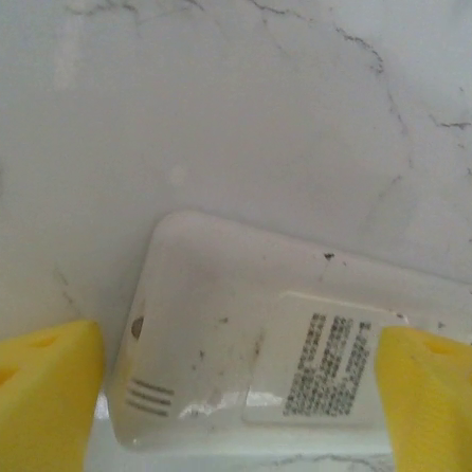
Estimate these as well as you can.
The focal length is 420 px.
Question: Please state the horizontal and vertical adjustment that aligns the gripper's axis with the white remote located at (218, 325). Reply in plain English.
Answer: 0.5 cm left and 1.0 cm up in the tool frame.

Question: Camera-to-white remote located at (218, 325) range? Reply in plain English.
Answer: It's roughly 8.7 cm from the lens.

